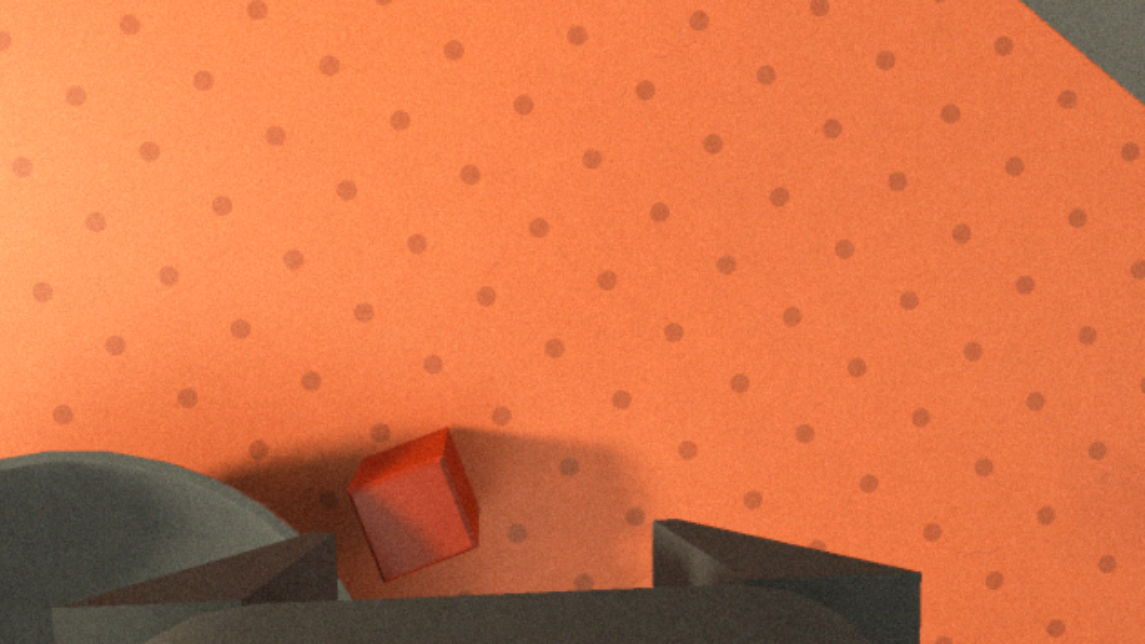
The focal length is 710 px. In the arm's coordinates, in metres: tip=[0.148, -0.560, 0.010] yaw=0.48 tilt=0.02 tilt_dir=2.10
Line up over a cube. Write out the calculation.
Cube: pixel (416, 505)
Spot straight below the gripper: (492, 405)
Gap right in the picture ≈ -0.023 m
Gap up in the picture ≈ -0.020 m
Picture right, in the arm's axes = (cos(yaw), sin(yaw)) = (cos(0.48), sin(0.48)) = (0.887, 0.462)
Picture up, in the arm's axes = (-sin(yaw), cos(yaw)) = (-0.462, 0.887)
Move = gap right × picture right + gap up × picture up = -0.023 × (0.887, 0.462) + (-0.020) × (-0.462, 0.887) = (-0.011, -0.028) m
New position = tip + move = (0.148, -0.560) + (-0.011, -0.028) = (0.137, -0.588) m
Length of the move = √((-0.011)² + (-0.028)²) = 0.030 m
Lined up before the move (within 0.02 m)? 0.030 ≥ 0.02, so no
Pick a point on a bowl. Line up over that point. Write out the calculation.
Bowl: pixel (15, 561)
Spot straight below the gripper: (492, 405)
Gap right in the picture ≈ -0.151 m
Gap up in the picture ≈ -0.042 m
Picture right, in the arm's axes = (cos(yaw), sin(yaw)) = (cos(0.48), sin(0.48)) = (0.887, 0.462)
Picture up, in the arm's axes = (-sin(yaw), cos(yaw)) = (-0.462, 0.887)
Move = gap right × picture right + gap up × picture up = -0.151 × (0.887, 0.462) + (-0.042) × (-0.462, 0.887) = (-0.115, -0.107) m
New position = tip + move = (0.148, -0.560) + (-0.115, -0.107) = (0.033, -0.667) m
Length of the move = √((-0.115)² + (-0.107)²) = 0.157 m
Lined up before the move (within 0.02 m)? 0.157 ≥ 0.02, so no
